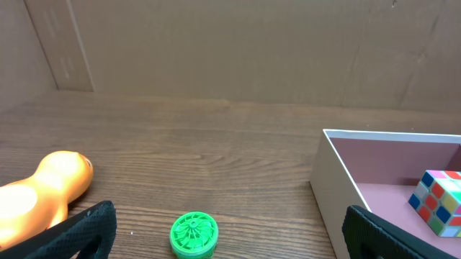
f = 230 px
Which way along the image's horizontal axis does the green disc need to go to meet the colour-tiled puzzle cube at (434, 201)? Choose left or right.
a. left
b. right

b

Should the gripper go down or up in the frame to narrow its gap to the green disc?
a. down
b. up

a

